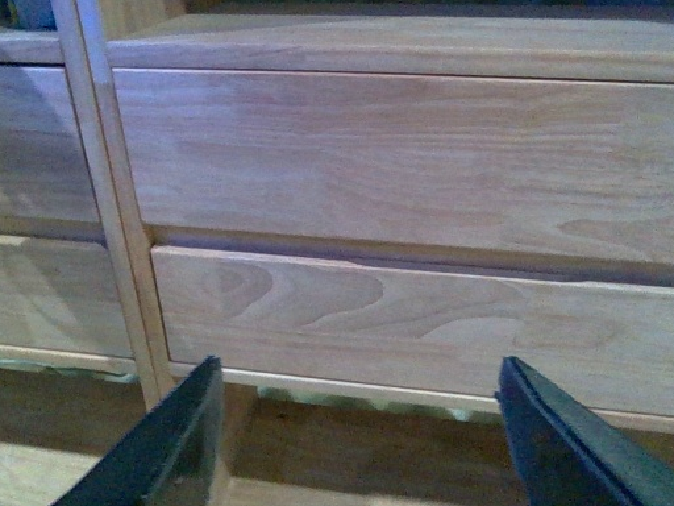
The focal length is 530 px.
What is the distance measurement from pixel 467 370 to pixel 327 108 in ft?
0.891

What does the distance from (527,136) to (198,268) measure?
0.958 ft

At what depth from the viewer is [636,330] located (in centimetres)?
44.4

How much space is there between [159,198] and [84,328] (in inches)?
7.57

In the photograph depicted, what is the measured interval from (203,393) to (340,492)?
0.720 meters

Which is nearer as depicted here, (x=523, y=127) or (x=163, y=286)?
(x=523, y=127)

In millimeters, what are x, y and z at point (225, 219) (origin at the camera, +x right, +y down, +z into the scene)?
(-93, -28, 435)

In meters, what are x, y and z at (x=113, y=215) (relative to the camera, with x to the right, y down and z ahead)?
(-0.193, -0.033, 0.446)

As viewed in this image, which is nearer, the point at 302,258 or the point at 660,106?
the point at 660,106

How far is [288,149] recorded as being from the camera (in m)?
0.396

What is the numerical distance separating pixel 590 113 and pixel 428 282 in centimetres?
17.5

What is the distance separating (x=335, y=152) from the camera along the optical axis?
1.288ft

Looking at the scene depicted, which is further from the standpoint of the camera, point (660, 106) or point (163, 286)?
point (163, 286)

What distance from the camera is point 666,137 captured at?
360mm

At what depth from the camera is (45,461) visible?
0.786 meters

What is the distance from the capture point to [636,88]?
13.64 inches

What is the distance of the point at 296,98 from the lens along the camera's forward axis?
37.5 cm

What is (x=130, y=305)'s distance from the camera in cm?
49.5

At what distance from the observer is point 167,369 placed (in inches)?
21.27

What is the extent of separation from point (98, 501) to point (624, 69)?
15.11 inches

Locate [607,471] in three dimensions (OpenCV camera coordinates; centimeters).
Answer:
(3.6, 2.9, 7.1)
